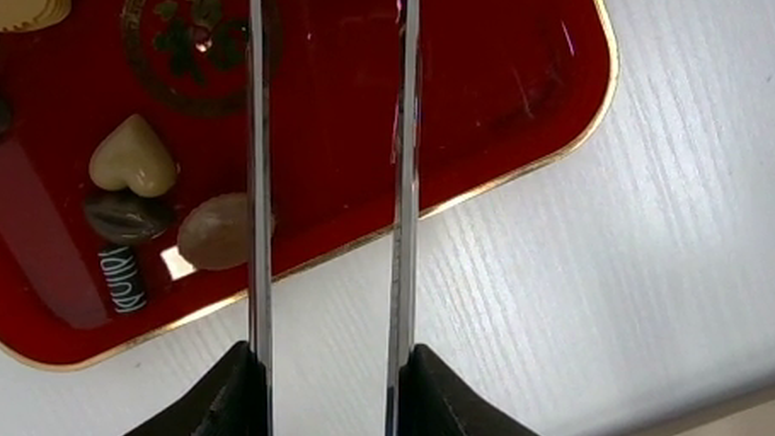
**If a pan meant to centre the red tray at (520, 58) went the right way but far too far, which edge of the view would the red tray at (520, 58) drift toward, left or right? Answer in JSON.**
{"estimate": "left"}

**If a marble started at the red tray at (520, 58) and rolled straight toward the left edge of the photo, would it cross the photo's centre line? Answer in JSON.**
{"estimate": "yes"}

